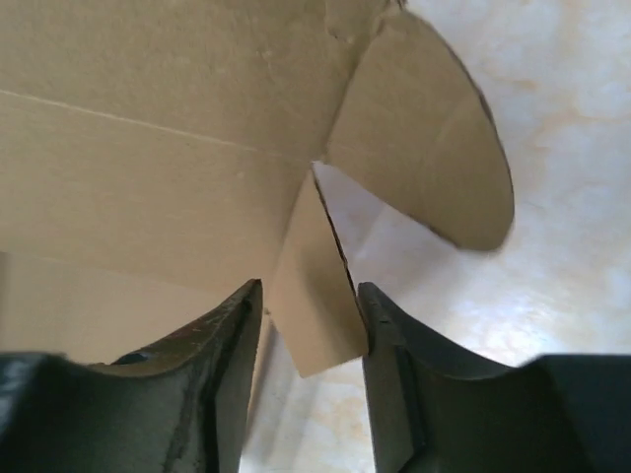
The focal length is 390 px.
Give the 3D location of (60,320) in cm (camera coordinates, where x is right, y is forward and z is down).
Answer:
(-22.6, 33.8, 7.2)

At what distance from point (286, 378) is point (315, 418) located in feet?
0.136

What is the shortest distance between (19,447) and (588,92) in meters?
0.303

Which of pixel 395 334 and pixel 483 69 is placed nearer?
pixel 395 334

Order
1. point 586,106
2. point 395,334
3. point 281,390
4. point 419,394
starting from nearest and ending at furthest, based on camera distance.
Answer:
1. point 419,394
2. point 395,334
3. point 586,106
4. point 281,390

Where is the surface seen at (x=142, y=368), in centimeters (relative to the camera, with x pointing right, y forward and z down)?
(-3.1, 6.8, 2.3)

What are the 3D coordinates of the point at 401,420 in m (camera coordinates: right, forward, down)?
(0.018, 0.080, 0.038)

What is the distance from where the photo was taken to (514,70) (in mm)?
251

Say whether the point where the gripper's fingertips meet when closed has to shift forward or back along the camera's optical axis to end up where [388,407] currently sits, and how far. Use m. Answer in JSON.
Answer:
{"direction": "back", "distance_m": 0.055}

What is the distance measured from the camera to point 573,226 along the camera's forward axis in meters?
0.247

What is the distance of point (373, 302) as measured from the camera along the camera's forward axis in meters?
0.119

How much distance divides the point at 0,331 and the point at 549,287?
1.462 feet

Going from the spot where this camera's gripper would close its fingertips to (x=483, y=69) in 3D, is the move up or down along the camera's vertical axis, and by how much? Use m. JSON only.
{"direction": "up", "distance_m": 0.135}

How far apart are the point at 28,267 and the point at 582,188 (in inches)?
16.80

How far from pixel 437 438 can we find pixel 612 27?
280 millimetres

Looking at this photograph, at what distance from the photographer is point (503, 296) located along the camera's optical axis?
0.877 feet

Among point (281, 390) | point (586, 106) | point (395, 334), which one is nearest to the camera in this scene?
point (395, 334)

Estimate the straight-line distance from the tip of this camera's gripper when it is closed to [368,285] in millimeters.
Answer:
26

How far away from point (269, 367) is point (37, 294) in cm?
21.1

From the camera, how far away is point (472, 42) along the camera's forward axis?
0.848 ft

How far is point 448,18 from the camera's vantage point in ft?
0.861

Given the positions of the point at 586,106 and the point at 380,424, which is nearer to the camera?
the point at 380,424

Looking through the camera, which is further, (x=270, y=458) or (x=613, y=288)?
(x=270, y=458)

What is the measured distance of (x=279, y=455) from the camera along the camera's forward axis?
351mm

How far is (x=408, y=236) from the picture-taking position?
11.33 inches

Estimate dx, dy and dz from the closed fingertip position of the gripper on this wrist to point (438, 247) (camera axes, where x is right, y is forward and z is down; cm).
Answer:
(9.3, 13.1, -1.4)

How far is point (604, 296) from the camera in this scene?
0.802 feet
